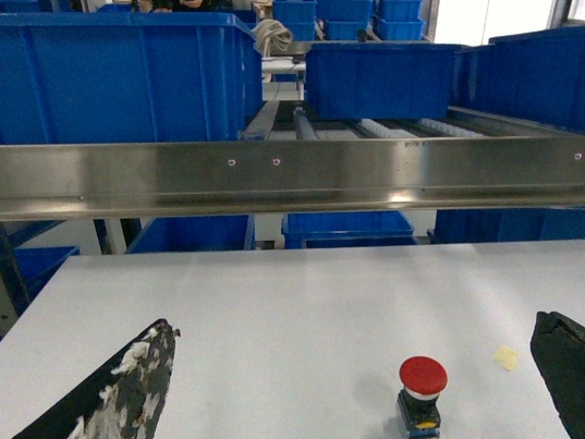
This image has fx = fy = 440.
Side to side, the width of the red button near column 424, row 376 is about 37 mm.
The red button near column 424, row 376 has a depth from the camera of 352 mm.
